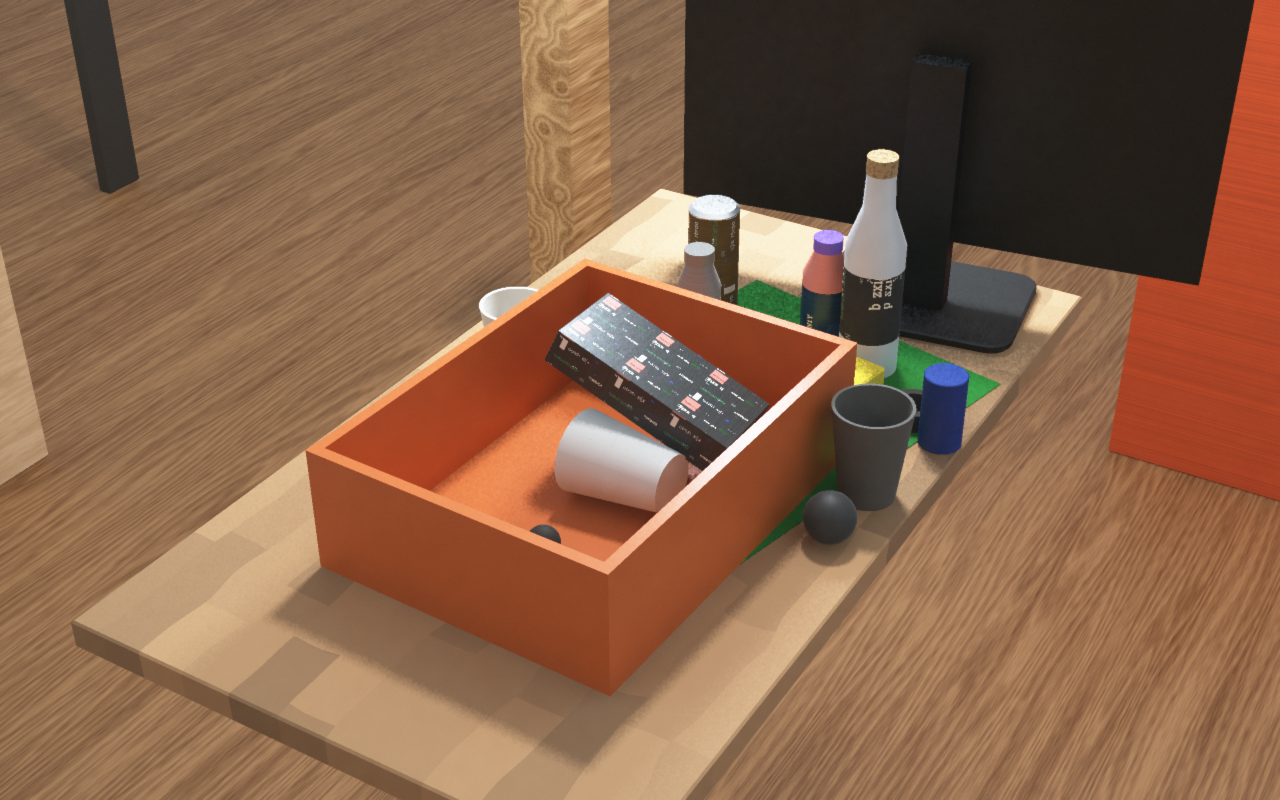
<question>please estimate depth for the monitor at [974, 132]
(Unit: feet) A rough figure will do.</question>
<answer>6</answer>
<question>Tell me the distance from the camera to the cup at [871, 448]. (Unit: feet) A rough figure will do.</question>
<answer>5</answer>
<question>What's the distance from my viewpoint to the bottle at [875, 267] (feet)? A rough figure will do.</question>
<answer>5</answer>
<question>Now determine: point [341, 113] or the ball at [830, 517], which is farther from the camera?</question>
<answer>point [341, 113]</answer>
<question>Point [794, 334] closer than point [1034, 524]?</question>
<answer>yes</answer>
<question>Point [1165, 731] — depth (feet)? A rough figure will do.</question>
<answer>8</answer>
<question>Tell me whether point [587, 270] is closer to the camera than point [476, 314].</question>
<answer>yes</answer>
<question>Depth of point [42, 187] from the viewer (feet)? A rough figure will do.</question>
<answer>14</answer>
